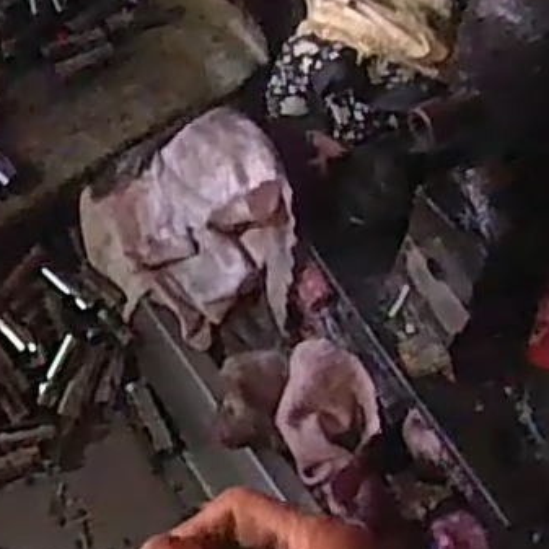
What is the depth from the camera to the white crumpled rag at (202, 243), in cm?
46.3
